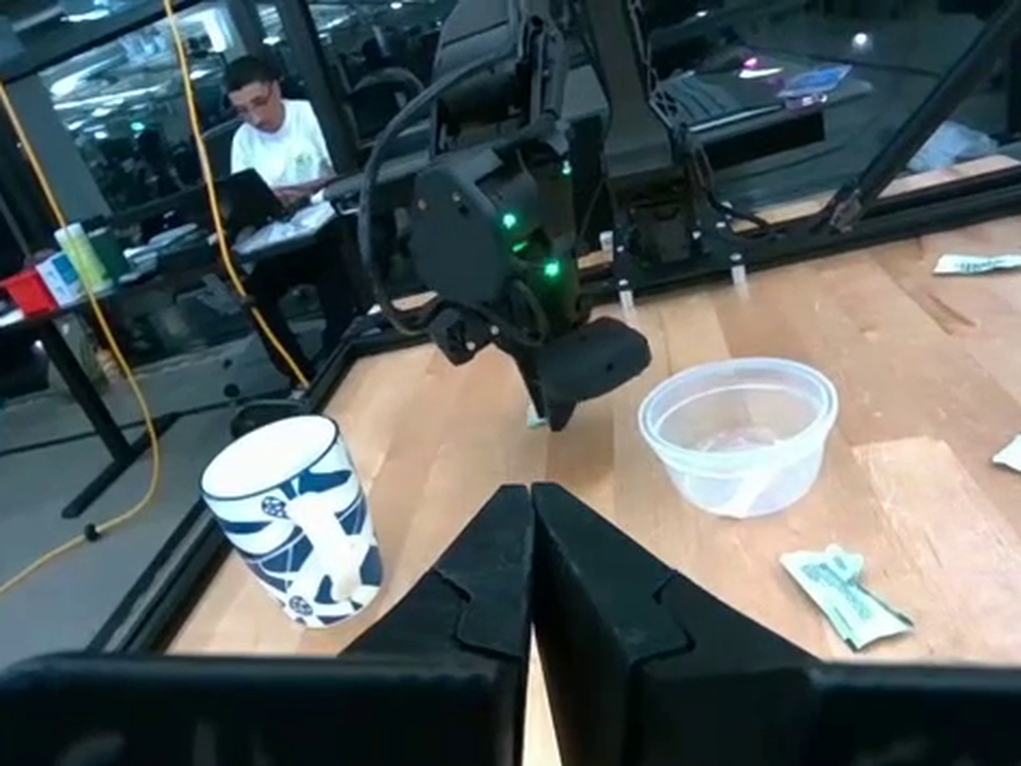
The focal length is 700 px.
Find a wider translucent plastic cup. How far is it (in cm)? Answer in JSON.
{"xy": [734, 419], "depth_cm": 43.8}
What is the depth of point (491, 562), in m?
0.077
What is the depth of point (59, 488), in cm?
293.9
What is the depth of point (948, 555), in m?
0.323
